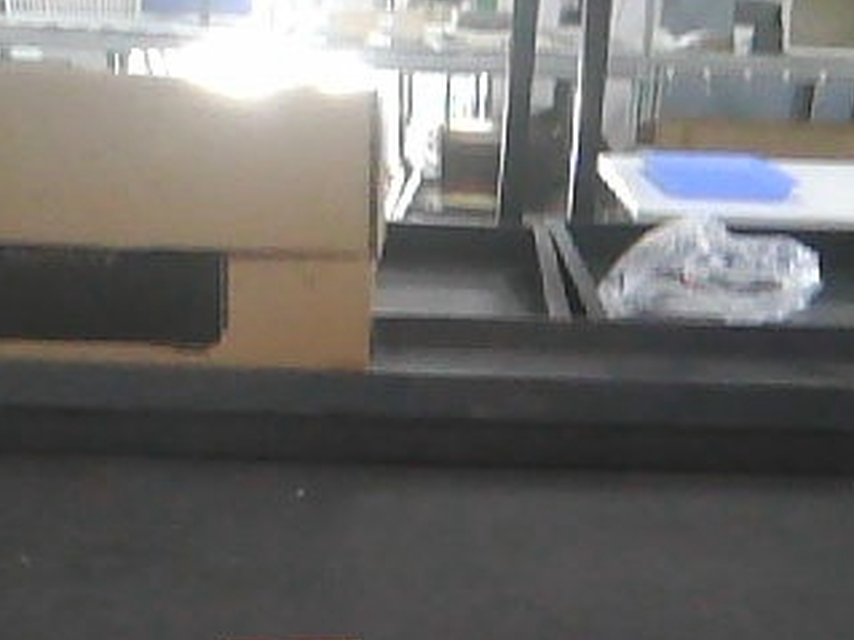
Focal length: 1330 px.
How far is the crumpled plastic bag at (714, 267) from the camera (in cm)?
175.6
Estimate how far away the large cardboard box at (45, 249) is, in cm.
100.3
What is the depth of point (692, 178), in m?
2.500
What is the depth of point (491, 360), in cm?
126.1
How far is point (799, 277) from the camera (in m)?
1.745
